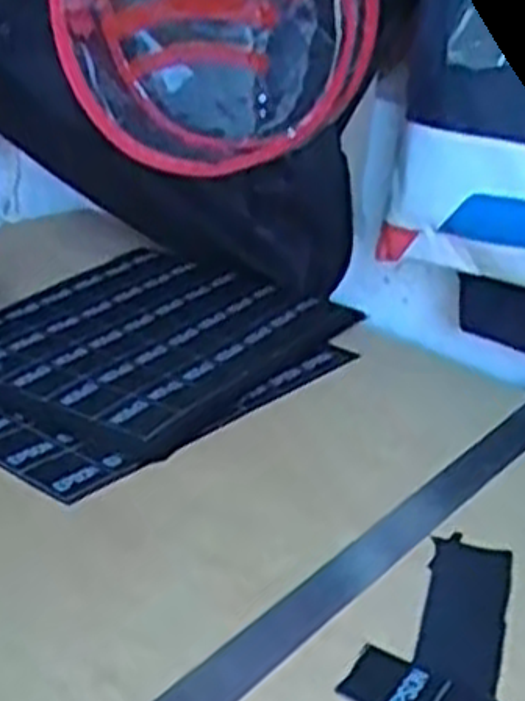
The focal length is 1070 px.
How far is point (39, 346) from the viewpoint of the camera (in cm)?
74.2

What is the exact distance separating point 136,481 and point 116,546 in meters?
0.076

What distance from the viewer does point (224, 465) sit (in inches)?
24.97

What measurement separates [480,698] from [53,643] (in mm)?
190

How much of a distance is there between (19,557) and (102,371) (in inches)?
9.28

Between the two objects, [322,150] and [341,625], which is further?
[322,150]

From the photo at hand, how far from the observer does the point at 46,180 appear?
115.1 centimetres

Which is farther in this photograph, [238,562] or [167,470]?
[167,470]

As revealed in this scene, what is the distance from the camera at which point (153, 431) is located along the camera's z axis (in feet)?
2.146

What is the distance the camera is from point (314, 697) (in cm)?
46.4

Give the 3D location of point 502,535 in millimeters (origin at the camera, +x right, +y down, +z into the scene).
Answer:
(131, 102, 593)

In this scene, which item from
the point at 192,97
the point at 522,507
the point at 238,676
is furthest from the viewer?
the point at 192,97

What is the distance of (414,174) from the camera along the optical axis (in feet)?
2.284

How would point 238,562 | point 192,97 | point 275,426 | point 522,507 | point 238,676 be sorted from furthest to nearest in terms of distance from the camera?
point 192,97 → point 275,426 → point 522,507 → point 238,562 → point 238,676

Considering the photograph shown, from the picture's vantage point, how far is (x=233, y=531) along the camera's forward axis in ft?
1.865

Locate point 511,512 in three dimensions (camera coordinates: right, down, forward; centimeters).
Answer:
(14.2, 9.2, 61.8)

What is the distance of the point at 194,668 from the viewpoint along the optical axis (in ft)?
1.550

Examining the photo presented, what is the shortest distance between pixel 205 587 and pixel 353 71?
1.194 ft

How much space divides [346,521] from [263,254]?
1.080 ft

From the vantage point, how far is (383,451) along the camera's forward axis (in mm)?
664

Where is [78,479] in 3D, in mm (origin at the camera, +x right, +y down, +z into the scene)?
(-106, 75, 612)

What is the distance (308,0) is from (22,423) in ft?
1.091

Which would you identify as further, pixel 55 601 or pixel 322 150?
pixel 322 150
